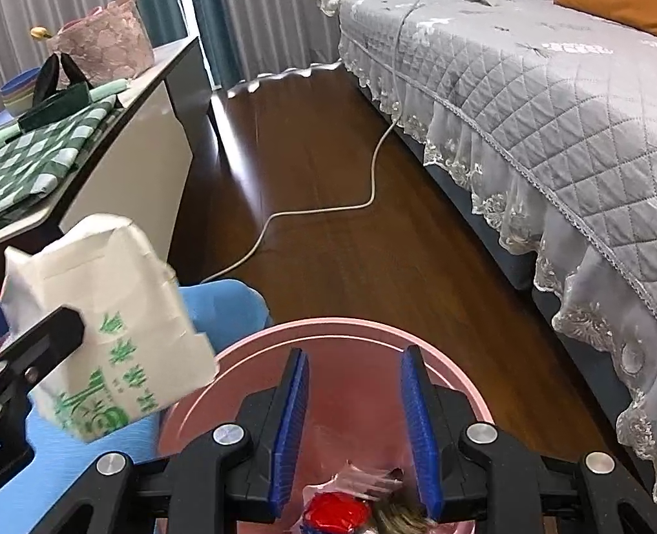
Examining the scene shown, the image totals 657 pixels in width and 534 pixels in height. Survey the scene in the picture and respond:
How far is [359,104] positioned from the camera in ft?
4.696

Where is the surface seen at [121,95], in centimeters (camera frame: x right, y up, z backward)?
(-37.5, 30.3, -59.4)

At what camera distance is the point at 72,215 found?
34.2cm

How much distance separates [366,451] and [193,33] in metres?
2.073

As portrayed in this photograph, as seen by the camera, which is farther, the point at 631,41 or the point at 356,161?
the point at 356,161

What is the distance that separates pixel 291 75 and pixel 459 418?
2178 mm

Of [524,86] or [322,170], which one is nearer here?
[524,86]

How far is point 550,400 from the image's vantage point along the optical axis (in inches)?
19.43

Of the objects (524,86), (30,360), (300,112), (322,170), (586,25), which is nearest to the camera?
(30,360)

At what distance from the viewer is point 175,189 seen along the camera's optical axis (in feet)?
2.399

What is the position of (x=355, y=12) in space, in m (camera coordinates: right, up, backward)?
(0.073, 0.798, -1.060)

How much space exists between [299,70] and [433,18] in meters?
1.475

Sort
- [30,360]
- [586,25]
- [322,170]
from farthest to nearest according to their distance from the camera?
[322,170]
[586,25]
[30,360]

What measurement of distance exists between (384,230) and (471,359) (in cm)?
36.0

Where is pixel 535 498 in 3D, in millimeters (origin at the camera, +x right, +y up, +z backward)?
(35, -41, -53)

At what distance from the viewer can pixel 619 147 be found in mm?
276

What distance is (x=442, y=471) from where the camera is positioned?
67mm

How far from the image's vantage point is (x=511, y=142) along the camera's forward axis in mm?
458

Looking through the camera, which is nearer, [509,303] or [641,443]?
[641,443]

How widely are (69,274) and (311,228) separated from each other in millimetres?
746

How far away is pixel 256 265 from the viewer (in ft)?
2.701

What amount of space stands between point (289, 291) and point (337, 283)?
0.092 metres

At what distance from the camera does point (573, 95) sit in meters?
0.322
